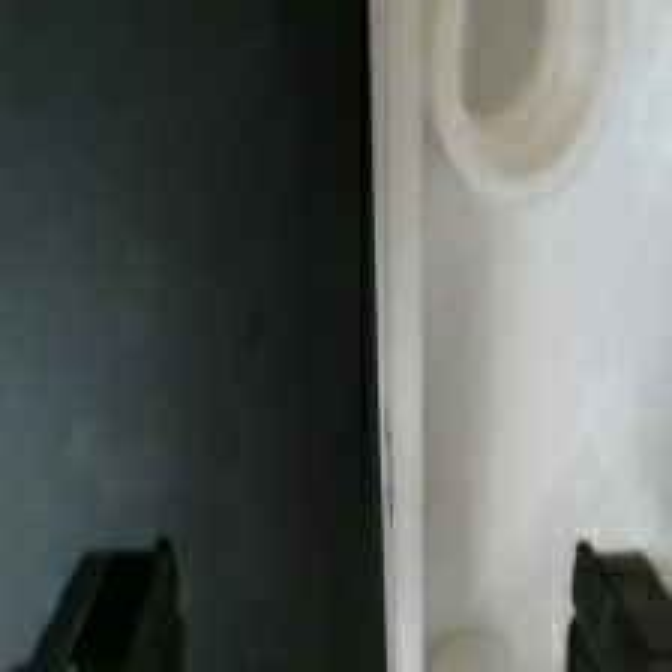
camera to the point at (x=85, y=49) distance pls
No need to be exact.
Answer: 4 inches.
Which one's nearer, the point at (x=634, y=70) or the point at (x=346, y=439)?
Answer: The point at (x=634, y=70).
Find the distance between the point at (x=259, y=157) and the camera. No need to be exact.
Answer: 5 inches.
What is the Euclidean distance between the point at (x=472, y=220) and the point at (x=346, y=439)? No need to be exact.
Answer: 2 inches.
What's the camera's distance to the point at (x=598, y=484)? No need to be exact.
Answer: 5 inches.
